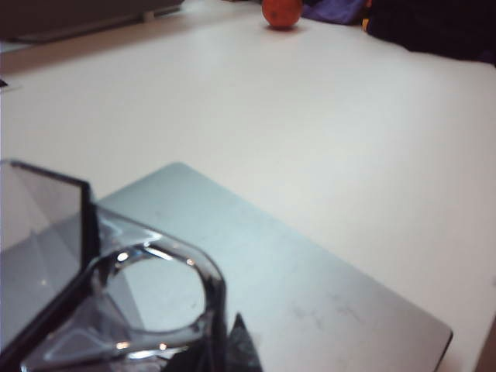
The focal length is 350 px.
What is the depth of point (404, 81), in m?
0.501
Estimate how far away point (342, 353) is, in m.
0.170
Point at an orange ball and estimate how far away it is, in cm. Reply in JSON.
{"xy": [280, 12], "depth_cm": 66.0}
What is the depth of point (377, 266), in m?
0.238
